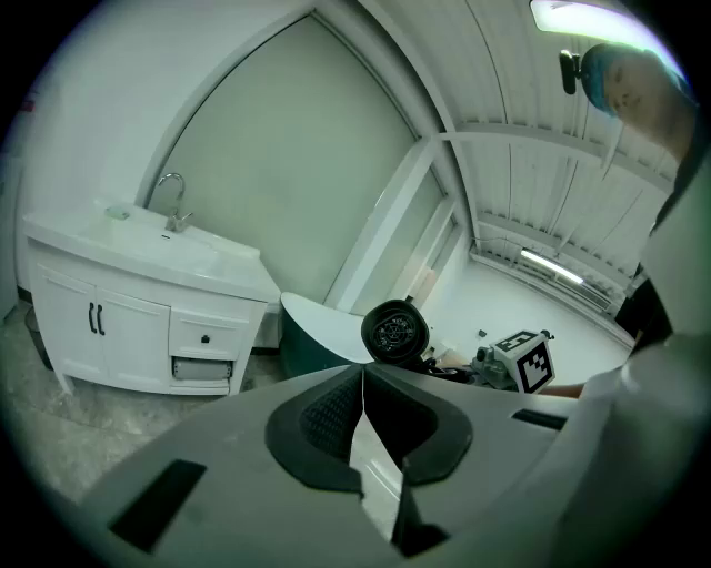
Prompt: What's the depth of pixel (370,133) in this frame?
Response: 1.11 m.

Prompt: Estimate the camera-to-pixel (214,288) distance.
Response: 0.44 m.

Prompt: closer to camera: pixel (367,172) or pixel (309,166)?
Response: Pixel (309,166).

